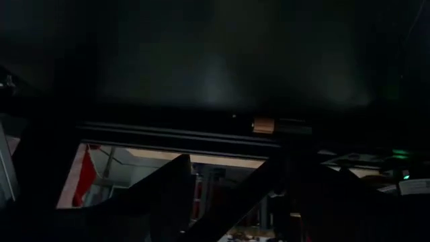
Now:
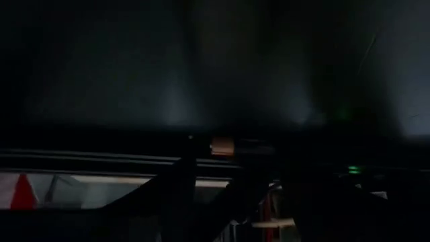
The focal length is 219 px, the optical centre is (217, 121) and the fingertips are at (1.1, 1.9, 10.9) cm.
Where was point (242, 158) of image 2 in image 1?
[281, 137]
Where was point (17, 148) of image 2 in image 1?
[92, 122]
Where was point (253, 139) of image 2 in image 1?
[292, 120]
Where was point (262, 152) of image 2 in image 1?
[300, 132]
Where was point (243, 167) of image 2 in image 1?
[281, 146]
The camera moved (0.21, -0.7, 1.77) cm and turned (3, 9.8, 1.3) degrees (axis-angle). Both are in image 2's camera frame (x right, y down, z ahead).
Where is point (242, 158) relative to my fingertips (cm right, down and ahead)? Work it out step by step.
In image 1: (281, 137)
Lens distortion: small
Without the rotation = (281, 137) rotated by (-3, -9.8, -1.3) degrees = (243, 147)
Parallax in y = 147 - 158 = -11 px
Pixels from centre = 147 - 121 = 26 px
Depth = (focal length * move down - pixels from centre * move ahead) / parallax = (219 * (-0.7) - 26 * 1.77) / (-11) = (-153.3 - 46.02) / (-11) = -199.32 / (-11) = 18.1 cm
Right of the camera = (x - centre x) * depth / focal length = (242 - 217) * 18.1 / 219 = 2.1 cm
Down from the camera = (y - centre y) * depth / focal length = (158 - 121) * 18.1 / 219 = 3.1 cm
From the fingertips = (right, down, depth) - fingertips = (2.1, 3.1, 18.1) - (1.1, 1.9, 10.9) = (1.0, 1.2, 7.2) cm
Between the fingers? no
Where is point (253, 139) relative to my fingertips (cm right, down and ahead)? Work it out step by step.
In image 1: (292, 120)
Lens distortion: small
Without the rotation = (292, 120) rotated by (-3, -9.8, -1.3) degrees = (252, 130)
Parallax in y = 130 - 139 = -9 px, too small to triangulate
Depth by eye: about 17.5 cm
Right of the camera = (x - centre x) * depth / focal length = (253 - 217) * 17.5 / 219 = 2.9 cm
Down from the camera = (y - centre y) * depth / focal length = (139 - 121) * 17.5 / 219 = 1.4 cm
From the fingertips = (right, down, depth) - fingertips = (2.9, 1.4, 17.5) - (1.1, 1.9, 10.9) = (1.8, -0.5, 6.6) cm
Between the fingers? no
